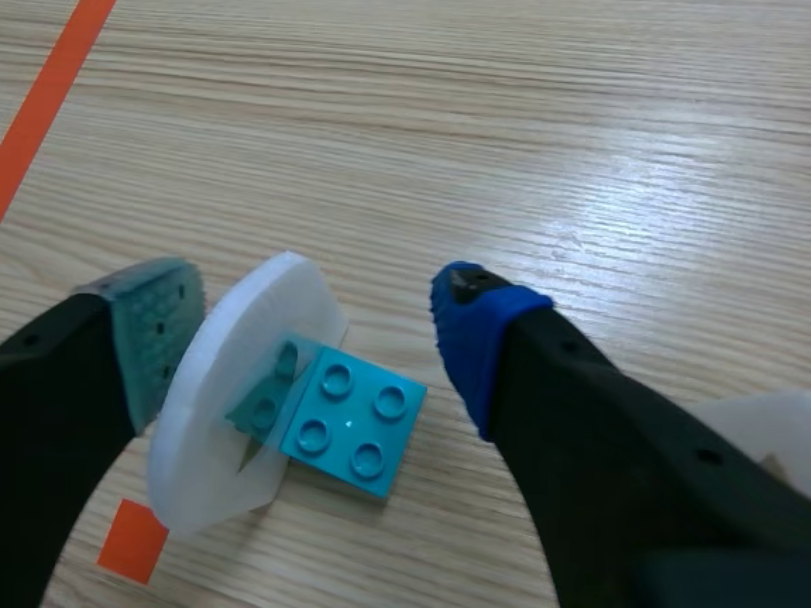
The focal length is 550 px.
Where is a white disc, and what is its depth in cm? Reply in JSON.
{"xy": [282, 304], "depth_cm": 12.7}
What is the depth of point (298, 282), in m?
0.13
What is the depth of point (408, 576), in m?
0.16
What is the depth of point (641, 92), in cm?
19.9
